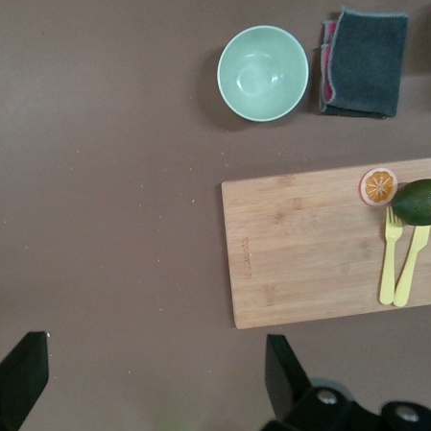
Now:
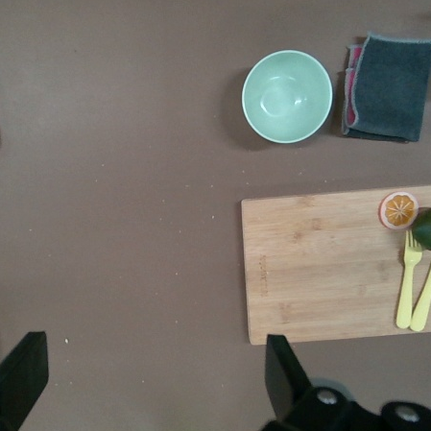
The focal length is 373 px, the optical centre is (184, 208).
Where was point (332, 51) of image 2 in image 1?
[307, 26]
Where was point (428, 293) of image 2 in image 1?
[410, 268]
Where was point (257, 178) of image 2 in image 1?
[237, 159]
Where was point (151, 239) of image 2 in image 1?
[131, 226]
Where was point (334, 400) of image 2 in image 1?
on the gripper
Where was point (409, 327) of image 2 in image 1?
[392, 303]
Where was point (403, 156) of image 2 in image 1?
[381, 132]
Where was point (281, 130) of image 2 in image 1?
[259, 108]
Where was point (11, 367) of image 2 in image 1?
on the gripper
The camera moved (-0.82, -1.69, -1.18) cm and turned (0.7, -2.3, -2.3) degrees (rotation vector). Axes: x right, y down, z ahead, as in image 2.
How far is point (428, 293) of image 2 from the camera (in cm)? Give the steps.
Match in image 1: (410, 268)
Lens distortion: small
Without the rotation = (410, 268) rotated by (-0.7, 2.3, 2.3) degrees = (429, 284)
Disparity in y = 284 - 293 = -9 px, too small to triangulate
Depth ≈ 57.2 cm
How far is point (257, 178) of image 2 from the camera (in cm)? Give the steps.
Match in image 1: (237, 159)
Lens distortion: small
Without the rotation = (237, 159) rotated by (-0.7, 2.3, 2.3) degrees = (254, 166)
Disparity in y = 166 - 178 = -12 px
Pixels from centre = 166 - 208 = -42 px
Depth = (focal length × move down - pixels from centre × move ahead) / disparity = (373 × (-1.69) - (-42) × (-1.18)) / (-12) = (-630.37 - 49.56) / (-12) = -679.93 / (-12) = 56.7 cm
